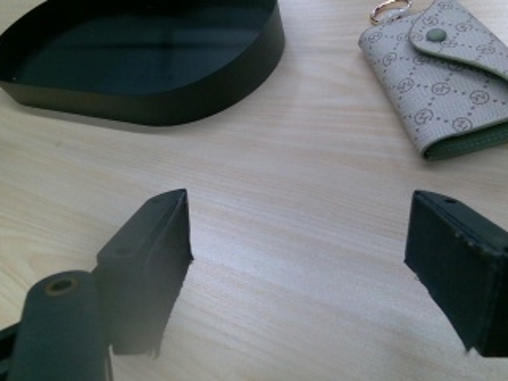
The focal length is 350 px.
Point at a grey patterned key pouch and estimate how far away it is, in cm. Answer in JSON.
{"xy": [472, 100], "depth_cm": 16.6}
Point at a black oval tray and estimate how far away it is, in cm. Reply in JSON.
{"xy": [153, 62], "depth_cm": 29.4}
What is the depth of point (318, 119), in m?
0.213
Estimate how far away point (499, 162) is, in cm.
16.7
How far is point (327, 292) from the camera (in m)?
0.152
